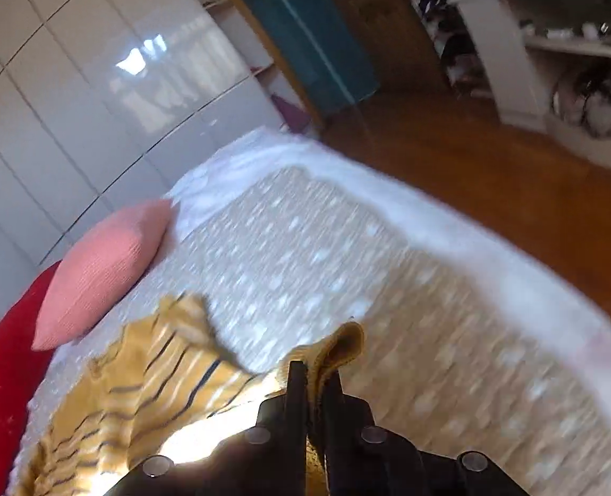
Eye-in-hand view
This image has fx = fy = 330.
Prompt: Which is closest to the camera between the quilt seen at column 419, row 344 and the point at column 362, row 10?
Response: Going with the quilt seen at column 419, row 344.

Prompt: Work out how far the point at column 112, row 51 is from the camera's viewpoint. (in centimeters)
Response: The depth is 152.4 cm.

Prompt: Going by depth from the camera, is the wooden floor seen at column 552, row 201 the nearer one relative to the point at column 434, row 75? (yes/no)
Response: yes

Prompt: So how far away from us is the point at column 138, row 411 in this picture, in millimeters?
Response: Maybe 266 mm.

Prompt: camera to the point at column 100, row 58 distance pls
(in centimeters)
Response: Close to 151.1 cm.

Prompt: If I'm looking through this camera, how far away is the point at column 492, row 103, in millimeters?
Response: Approximately 1541 mm.

